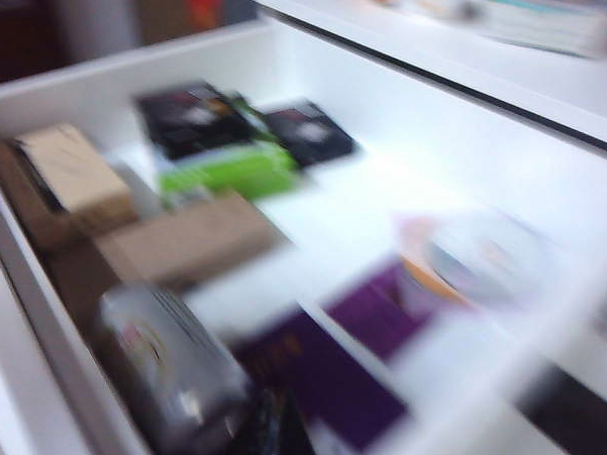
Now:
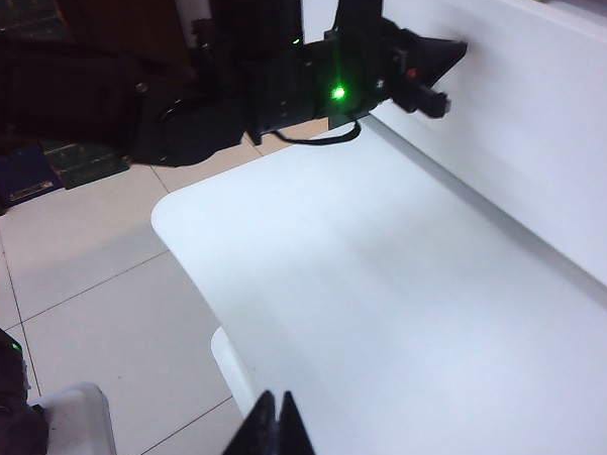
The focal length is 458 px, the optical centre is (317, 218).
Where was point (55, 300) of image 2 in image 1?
out of view
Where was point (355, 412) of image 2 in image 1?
out of view
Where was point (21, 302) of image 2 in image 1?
out of view
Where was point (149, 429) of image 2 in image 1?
out of view
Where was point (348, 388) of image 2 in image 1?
out of view
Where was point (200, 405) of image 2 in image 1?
out of view
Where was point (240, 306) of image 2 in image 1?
out of view
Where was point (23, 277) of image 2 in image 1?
out of view
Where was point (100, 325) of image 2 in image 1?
out of view
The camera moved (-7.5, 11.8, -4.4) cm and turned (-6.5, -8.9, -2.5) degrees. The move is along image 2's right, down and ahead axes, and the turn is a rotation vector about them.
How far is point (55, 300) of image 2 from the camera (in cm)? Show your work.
In image 1: out of view, so can't triangulate
Depth ≈ 152.4 cm
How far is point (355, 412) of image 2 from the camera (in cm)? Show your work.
In image 1: out of view, so can't triangulate
Depth ≈ 44.0 cm
